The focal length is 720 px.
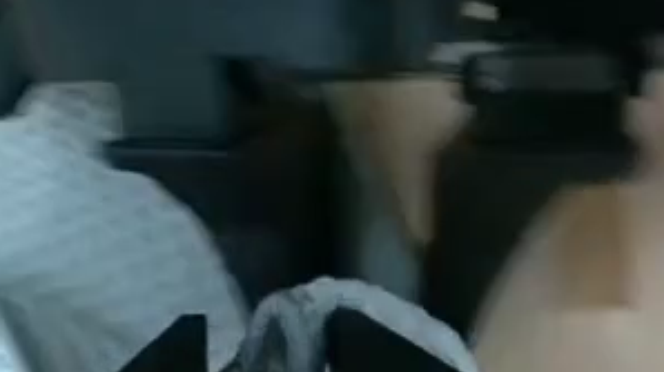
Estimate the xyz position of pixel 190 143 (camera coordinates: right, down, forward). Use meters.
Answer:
(-0.025, -0.007, 0.126)

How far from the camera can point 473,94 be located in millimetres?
125

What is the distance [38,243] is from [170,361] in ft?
0.38

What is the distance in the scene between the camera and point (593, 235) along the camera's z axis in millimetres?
168

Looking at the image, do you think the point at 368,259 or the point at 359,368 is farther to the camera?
the point at 368,259

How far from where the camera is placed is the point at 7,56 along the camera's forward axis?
0.13 meters

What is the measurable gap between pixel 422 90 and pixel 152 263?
0.08 m

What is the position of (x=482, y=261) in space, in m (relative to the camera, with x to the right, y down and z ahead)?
(0.026, 0.014, 0.134)

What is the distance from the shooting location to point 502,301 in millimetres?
167

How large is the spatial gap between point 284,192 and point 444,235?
30mm

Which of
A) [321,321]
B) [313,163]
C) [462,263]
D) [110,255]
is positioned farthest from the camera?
[110,255]

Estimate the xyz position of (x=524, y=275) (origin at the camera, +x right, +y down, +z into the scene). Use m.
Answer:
(0.041, 0.020, 0.168)

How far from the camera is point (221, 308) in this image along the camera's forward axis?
172 millimetres

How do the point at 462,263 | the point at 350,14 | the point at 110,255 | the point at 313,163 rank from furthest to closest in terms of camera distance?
the point at 110,255
the point at 313,163
the point at 462,263
the point at 350,14

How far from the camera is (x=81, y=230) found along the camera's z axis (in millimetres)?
182

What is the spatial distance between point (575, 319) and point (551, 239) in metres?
0.02

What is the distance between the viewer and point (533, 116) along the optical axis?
0.12m

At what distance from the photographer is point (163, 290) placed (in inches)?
6.91

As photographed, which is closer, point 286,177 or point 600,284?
point 286,177

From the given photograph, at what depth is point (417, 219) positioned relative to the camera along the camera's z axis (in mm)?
175

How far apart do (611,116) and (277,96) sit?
57mm
